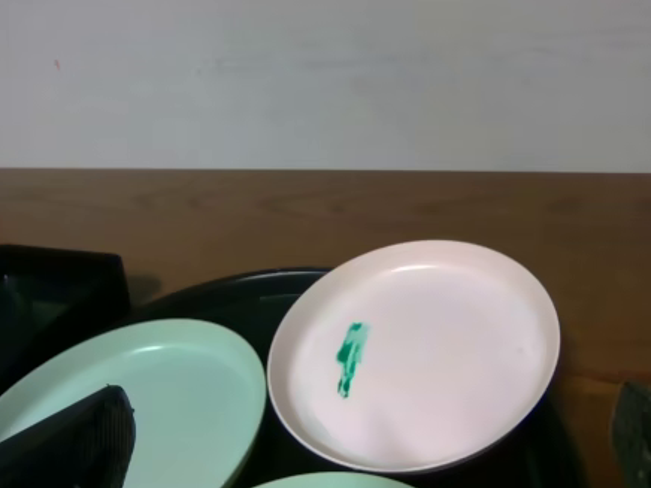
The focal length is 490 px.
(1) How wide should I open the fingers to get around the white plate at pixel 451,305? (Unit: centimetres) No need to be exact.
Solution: Approximately 18 centimetres.
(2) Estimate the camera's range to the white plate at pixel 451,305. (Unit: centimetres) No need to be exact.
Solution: Approximately 34 centimetres.
